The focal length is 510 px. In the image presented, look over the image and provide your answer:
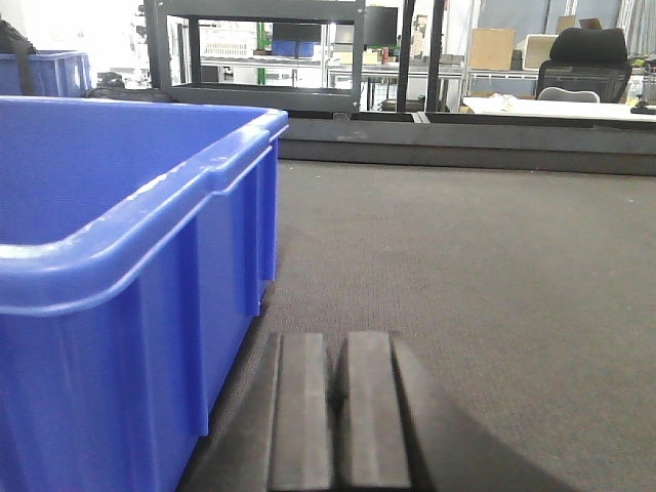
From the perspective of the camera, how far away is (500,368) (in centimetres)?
38.8

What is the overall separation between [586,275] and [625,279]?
1.46 inches

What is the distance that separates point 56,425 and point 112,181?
0.357 meters

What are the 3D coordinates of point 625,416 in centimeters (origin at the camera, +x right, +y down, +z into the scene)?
(19.9, 12.5, 34.0)

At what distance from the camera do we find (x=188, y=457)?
289 millimetres

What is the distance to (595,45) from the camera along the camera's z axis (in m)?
2.830

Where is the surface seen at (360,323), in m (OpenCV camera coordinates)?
(0.030, 0.083, 0.444)

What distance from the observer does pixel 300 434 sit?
3.08 inches

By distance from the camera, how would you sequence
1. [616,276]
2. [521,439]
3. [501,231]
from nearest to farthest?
[521,439]
[616,276]
[501,231]

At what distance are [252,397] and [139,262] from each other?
10.8cm

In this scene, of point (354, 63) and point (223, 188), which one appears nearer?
point (223, 188)

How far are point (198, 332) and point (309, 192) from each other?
579 millimetres

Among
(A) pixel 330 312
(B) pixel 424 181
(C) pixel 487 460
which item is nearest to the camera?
(C) pixel 487 460

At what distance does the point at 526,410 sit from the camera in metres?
0.344

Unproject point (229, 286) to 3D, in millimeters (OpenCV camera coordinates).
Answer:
(-63, 38, 334)

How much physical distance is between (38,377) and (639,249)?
65.0 centimetres

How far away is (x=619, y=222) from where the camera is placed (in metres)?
0.704

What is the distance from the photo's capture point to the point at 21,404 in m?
0.177

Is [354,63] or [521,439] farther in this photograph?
[354,63]

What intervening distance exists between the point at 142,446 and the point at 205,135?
312 mm

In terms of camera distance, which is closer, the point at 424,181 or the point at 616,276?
the point at 616,276

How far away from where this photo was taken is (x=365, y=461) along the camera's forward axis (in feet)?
0.241

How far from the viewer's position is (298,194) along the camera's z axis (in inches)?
32.10
